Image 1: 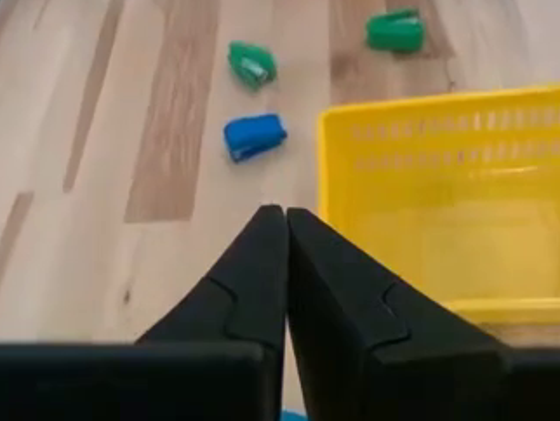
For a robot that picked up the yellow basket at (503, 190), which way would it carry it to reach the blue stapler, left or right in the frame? Left
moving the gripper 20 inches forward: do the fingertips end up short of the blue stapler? No
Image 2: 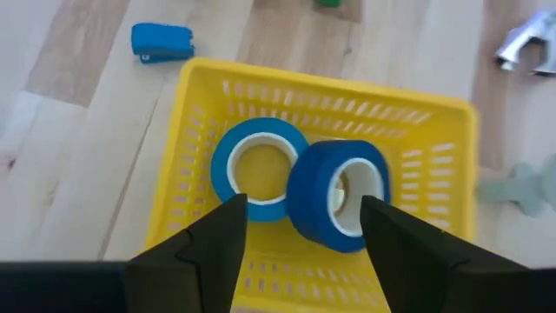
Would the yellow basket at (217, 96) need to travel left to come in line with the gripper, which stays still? No
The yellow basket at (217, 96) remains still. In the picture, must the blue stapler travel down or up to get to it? Down
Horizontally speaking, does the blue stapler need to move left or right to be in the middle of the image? Right
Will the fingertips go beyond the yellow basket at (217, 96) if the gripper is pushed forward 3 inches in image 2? Yes
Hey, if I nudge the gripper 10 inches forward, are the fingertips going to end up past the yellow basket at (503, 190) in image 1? Yes
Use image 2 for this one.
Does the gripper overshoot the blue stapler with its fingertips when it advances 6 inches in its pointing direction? Yes
